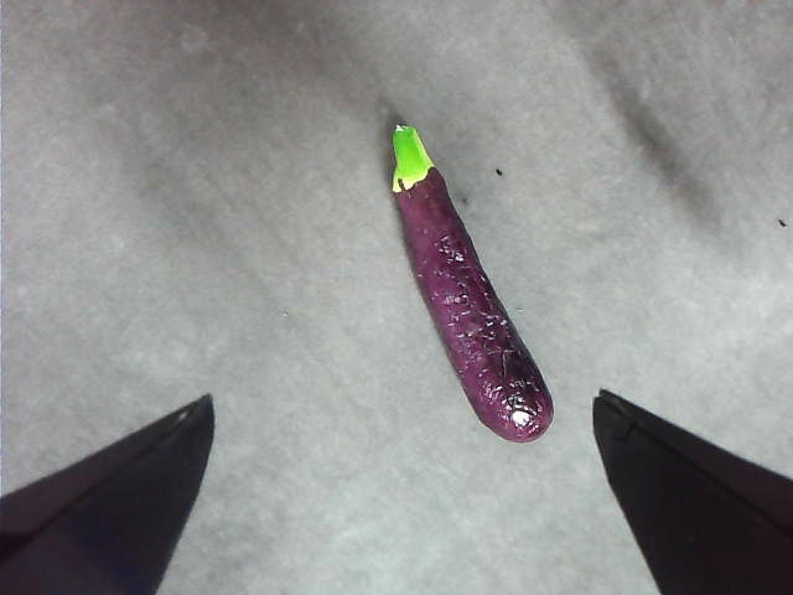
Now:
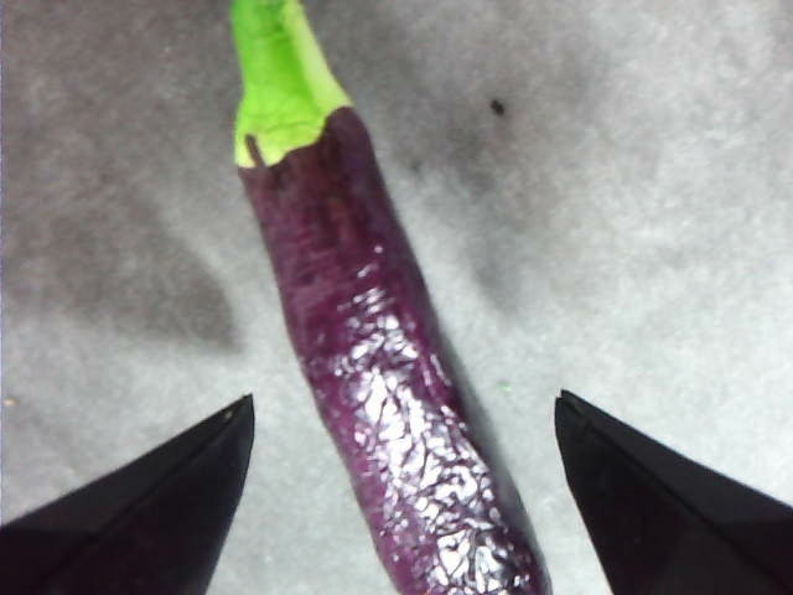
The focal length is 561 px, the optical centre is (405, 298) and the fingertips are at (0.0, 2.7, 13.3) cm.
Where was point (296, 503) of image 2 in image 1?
[414, 376]
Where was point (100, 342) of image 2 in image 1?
[326, 284]
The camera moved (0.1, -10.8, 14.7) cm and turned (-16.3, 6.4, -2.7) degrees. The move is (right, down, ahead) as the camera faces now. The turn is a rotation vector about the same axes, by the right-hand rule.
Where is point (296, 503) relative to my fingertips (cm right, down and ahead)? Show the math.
In image 1: (414, 376)
Lens distortion: small
Without the rotation = (414, 376) rotated by (16.3, -6.4, 2.7) degrees = (351, 214)
Parallax in y = 214 - 503 = -289 px
Pixels from centre = 214 - 298 = -84 px
Depth = (focal length * move down - pixels from centre * move ahead) / parallax = (561 * (-10.8) - (-84) * 14.7) / (-289) = (-6058.8 - (-1234.8)) / (-289) = -4824 / (-289) = 16.7 cm
Right of the camera = (x - centre x) * depth / focal length = (296 - 405) * 16.7 / 561 = -3.2 cm
Down from the camera = (y - centre y) * depth / focal length = (503 - 298) * 16.7 / 561 = 6.1 cm
From the fingertips = (right, down, depth) - fingertips = (-3.2, 6.1, 16.7) - (0.0, 2.7, 13.3) = (-3.2, 3.4, 3.4) cm
Is that point where the fingertips would close? no
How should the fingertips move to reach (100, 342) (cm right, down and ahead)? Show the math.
In image 1: (326, 284)
Lens distortion: small
Without the rotation = (326, 284) rotated by (16.3, -6.4, 2.7) degrees = (259, 111)
Parallax in y = 111 - 342 = -231 px
Pixels from centre = 111 - 298 = -187 px
Depth = (focal length * move down - pixels from centre * move ahead) / parallax = (561 * (-10.8) - (-187) * 14.7) / (-231) = (-6058.8 - (-2748.9)) / (-231) = -3309.9 / (-231) = 14.3 cm
Right of the camera = (x - centre x) * depth / focal length = (100 - 405) * 14.3 / 561 = -7.8 cm
Down from the camera = (y - centre y) * depth / focal length = (342 - 298) * 14.3 / 561 = 1.1 cm
From the fingertips = (right, down, depth) - fingertips = (-7.8, 1.1, 14.3) - (0.0, 2.7, 13.3) = (-7.8, -1.6, 1.0) cm
Is that point where the fingertips would close? no
